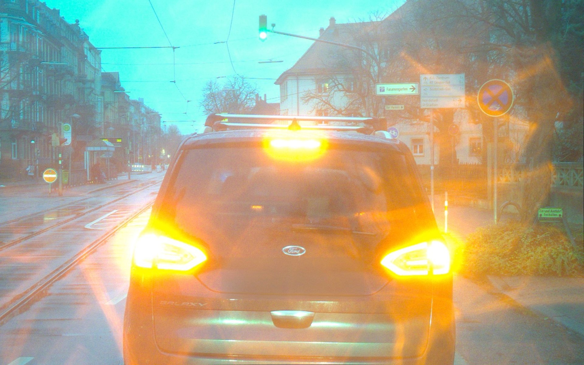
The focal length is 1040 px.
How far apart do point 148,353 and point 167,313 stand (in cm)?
21

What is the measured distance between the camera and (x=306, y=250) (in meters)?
5.20

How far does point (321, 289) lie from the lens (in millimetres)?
5152

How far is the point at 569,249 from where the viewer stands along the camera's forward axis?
14.4 metres

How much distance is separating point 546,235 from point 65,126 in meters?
35.0

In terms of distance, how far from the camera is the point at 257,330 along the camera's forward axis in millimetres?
5106

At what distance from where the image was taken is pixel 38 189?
46588 mm

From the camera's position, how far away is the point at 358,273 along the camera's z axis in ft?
16.9

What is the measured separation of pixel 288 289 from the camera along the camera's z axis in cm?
517

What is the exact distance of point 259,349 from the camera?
202 inches

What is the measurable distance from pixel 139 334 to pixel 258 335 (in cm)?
63

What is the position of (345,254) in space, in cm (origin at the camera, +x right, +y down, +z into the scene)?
(27, 37, 517)

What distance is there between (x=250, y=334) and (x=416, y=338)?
0.82 metres

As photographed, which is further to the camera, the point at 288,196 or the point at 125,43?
the point at 125,43

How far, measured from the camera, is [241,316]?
16.9 feet

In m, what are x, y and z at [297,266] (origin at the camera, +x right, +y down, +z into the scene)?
(0.03, 0.43, 5.14)

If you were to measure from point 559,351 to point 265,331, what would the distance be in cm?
477

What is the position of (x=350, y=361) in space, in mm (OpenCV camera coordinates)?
(295, 883, 5071)

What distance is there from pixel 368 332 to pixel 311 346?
299 millimetres
